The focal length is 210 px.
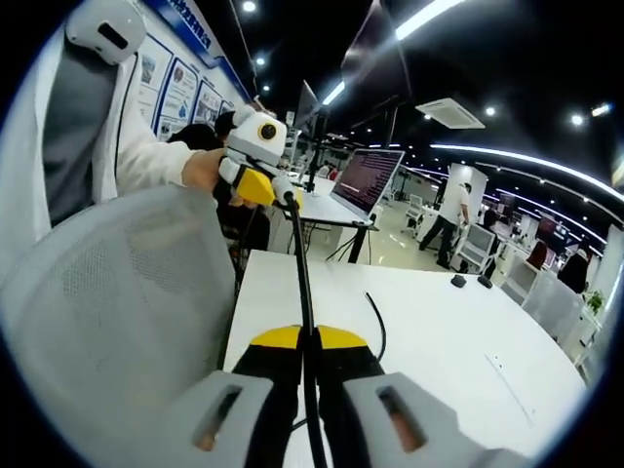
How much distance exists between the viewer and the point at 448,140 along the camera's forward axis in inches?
153.20

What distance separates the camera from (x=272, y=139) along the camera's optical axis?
0.833 ft

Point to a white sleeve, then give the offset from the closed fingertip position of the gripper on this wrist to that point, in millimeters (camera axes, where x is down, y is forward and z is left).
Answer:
(147,157), offset (-189, 111, 273)

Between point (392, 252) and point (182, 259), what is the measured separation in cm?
335.2

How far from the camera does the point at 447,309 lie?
490mm

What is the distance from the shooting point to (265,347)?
0.265 feet

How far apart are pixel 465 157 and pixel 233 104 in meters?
5.967

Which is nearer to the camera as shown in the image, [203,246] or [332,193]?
[203,246]

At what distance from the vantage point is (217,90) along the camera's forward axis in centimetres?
213.3

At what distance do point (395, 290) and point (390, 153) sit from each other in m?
0.423

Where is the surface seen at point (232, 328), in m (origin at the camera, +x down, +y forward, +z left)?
(0.156, 0.305, 0.136)

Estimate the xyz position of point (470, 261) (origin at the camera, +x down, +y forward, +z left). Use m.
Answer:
(0.343, 2.118, -2.084)

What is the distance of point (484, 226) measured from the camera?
6.471ft

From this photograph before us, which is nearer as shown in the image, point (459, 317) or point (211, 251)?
point (211, 251)

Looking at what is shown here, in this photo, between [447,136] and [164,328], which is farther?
[447,136]

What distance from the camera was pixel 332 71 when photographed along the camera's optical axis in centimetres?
258.1

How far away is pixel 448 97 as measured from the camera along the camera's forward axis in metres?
1.863

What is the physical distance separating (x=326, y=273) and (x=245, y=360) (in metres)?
0.501
